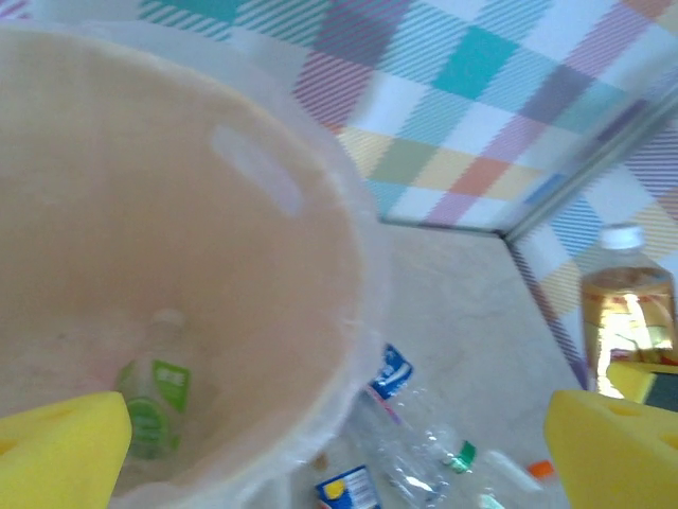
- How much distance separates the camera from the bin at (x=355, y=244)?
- About 24.2 centimetres.
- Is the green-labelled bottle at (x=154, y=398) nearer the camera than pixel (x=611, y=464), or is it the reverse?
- Pixel (x=611, y=464).
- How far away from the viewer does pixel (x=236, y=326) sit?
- About 36.4 centimetres.
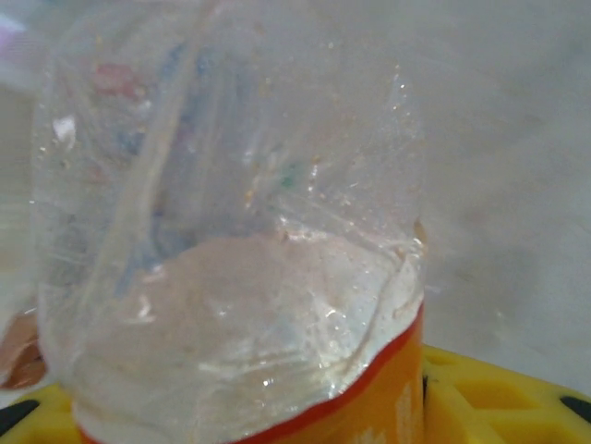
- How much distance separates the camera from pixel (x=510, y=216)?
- About 21.9 centimetres.
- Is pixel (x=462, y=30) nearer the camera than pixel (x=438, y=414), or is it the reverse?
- Pixel (x=438, y=414).
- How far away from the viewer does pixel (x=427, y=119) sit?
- About 25.0 centimetres.
